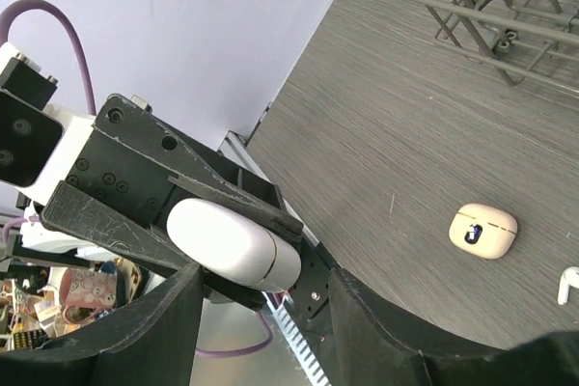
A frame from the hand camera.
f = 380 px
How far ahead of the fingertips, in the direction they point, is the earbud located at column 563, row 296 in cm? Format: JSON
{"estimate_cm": 6.7}
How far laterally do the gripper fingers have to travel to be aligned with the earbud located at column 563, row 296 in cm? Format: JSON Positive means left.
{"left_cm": -23.0}
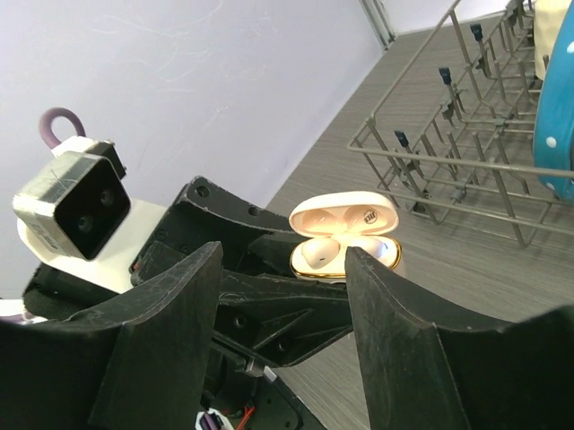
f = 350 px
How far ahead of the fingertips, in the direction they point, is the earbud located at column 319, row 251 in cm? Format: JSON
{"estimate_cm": 1.0}
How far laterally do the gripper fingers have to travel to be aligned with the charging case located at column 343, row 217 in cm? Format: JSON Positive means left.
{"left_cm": -2.8}
